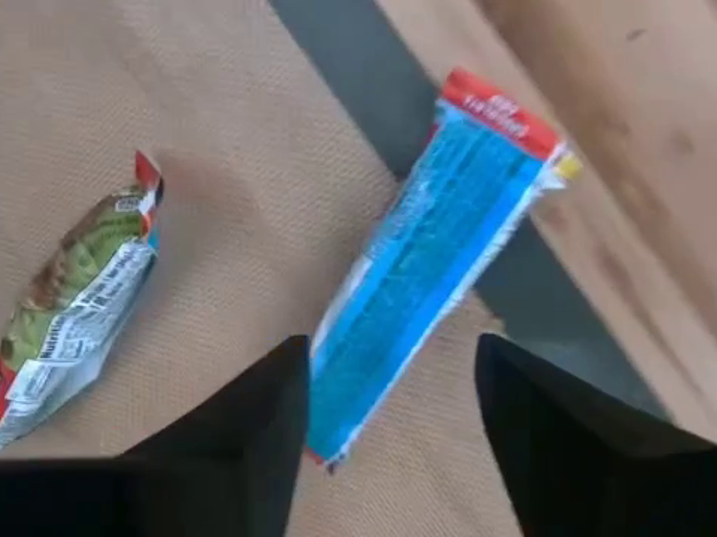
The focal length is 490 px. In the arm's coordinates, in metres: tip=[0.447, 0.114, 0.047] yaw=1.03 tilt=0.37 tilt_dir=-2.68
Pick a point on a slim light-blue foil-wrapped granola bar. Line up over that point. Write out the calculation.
Slim light-blue foil-wrapped granola bar: pixel (436, 254)
Spot straight below the gripper: (415, 323)
Error right in the picture ≈ 0.005 m
Error up in the picture ≈ 0.019 m
Picture right, in the arm's axes = (cos(yaw), sin(yaw)) = (cos(1.03), sin(1.03)) = (0.515, 0.857)
Picture up, in the arm's axes = (-sin(yaw), cos(yaw)) = (-0.857, 0.515)
Move = error right · picture right + error up · picture up = 0.005 · (0.515, 0.857) + 0.019 · (-0.857, 0.515) = (-0.014, 0.014) m
Target = tip + move = (0.447, 0.114) + (-0.014, 0.014) = (0.433, 0.128) m
Distance to move = √((-0.014)² + 0.014²) = 0.01980 m
Already lined up (within 0.02 m)? 0.01980 < 0.02, so yes
